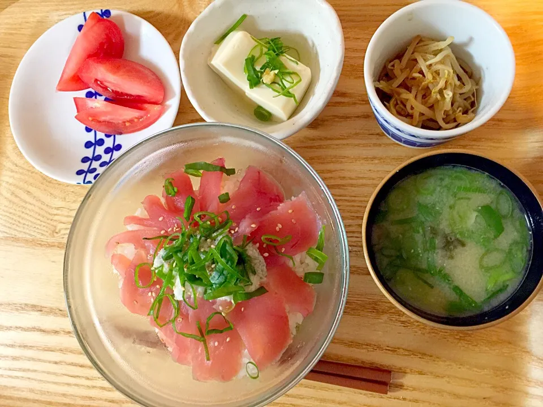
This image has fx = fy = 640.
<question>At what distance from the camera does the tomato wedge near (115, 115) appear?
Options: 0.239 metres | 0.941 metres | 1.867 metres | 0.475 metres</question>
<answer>0.475 metres</answer>
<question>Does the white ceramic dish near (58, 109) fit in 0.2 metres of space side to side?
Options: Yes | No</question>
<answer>Yes</answer>
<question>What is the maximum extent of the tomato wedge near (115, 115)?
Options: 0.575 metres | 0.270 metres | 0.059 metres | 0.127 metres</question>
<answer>0.059 metres</answer>
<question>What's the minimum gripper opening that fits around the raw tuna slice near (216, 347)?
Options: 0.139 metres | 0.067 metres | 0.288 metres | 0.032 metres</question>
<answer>0.032 metres</answer>
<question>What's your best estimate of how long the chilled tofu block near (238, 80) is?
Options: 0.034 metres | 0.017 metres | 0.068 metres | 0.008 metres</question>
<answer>0.068 metres</answer>
